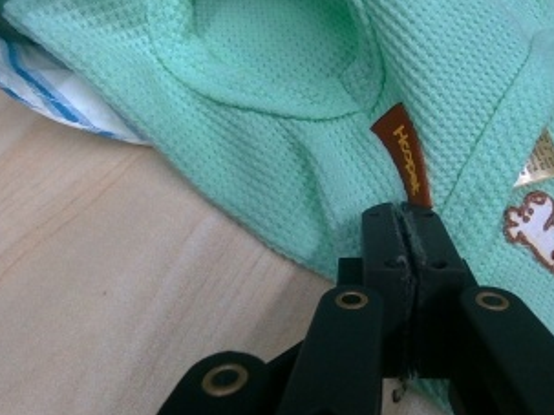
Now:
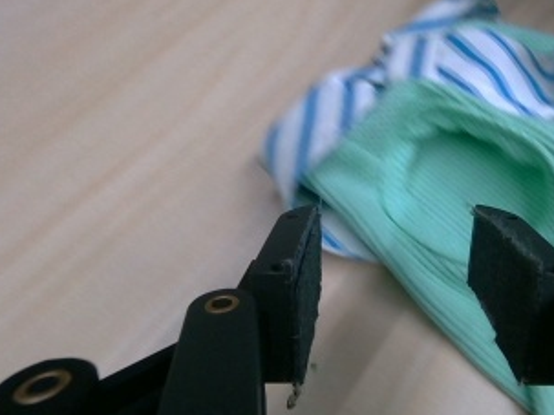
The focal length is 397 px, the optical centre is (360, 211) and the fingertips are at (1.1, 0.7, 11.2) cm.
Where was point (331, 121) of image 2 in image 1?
out of view
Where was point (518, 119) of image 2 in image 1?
out of view
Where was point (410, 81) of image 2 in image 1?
out of view
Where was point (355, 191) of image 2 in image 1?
[114, 42]
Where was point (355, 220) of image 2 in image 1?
[110, 85]
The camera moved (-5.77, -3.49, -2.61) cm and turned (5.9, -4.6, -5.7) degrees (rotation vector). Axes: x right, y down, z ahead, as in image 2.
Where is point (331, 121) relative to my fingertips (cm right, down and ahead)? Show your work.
Same point in image 1: out of view, so can't triangulate
Depth ≈ 14.9 cm
Right of the camera = (x − centre x) × depth / focal length = (331 − 360) × 14.9 / 397 = -1.1 cm
Down from the camera = (y − centre y) × depth / focal length = (121 − 211) × 14.9 / 397 = -3.4 cm
From the fingertips = (right, down, depth) − fingertips = (-1.1, -3.4, 14.9) − (1.1, 0.7, 11.2) = (-2.2, -4.1, 3.7) cm
Would closing now pinch that exact spot? no
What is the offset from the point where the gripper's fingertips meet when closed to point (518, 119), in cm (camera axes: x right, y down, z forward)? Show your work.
Same point in image 1: out of view, so can't triangulate
Depth ≈ 14.5 cm
Right of the camera = (x − centre x) × depth / focal length = (518 − 360) × 14.5 / 397 = 5.8 cm
Down from the camera = (y − centre y) × depth / focal length = (119 − 211) × 14.5 / 397 = -3.4 cm
From the fingertips = (right, down, depth) − fingertips = (5.8, -3.4, 14.5) − (1.1, 0.7, 11.2) = (4.7, -4.1, 3.3) cm
Would closing now pinch that exact spot? no
